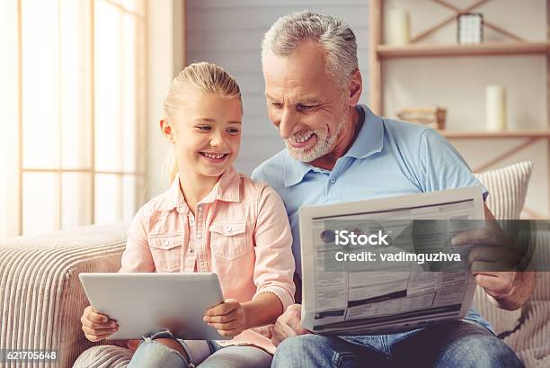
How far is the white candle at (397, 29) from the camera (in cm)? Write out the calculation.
Endpoints: (397, 8), (397, 45)
Actual span ~ 19.4 cm
Span in pixels = 45 - 8 = 37 px
Focal length ~ 740 px
Depth = focal length * actual span / span in pixels = 740 * 19.4 / 37 = 388.0 cm
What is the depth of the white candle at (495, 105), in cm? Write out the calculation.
Endpoints: (496, 84), (496, 131)
Actual span ~ 23.6 cm
Span in pixels = 131 - 84 = 47 px
Depth = focal length * actual span / span in pixels = 740 * 23.6 / 47 = 371.6 cm
